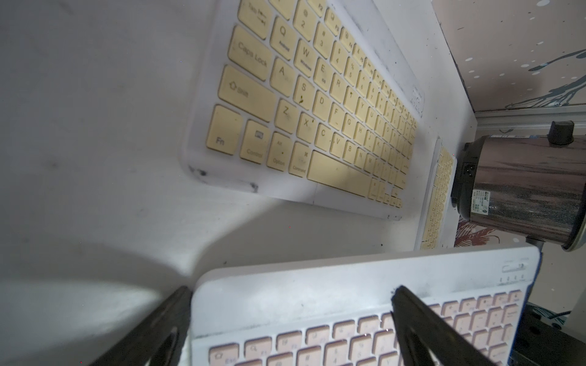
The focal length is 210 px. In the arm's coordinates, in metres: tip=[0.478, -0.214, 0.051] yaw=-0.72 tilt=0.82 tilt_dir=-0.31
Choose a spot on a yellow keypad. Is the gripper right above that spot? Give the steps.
Yellow keypad: pixel (317, 104)
Where the gripper would land: (281, 287)
Offset right in the image ≈ 0.047 m
Offset up in the image ≈ 0.088 m
Image right, in the arm's axes = (cos(yaw), sin(yaw)) = (cos(-0.72), sin(-0.72)) = (0.752, -0.659)
Image up, in the arm's axes = (-sin(yaw), cos(yaw)) = (0.659, 0.752)
Move = offset right × image right + offset up × image up = 0.047 × (0.752, -0.659) + 0.088 × (0.659, 0.752) = (0.093, 0.035) m
Goal = tip + move = (0.478, -0.214) + (0.093, 0.035) = (0.571, -0.179) m
Distance to move = √(0.093² + 0.035²) = 0.099 m
Lined up (within 0.02 m)? 0.099 ≥ 0.02, so no
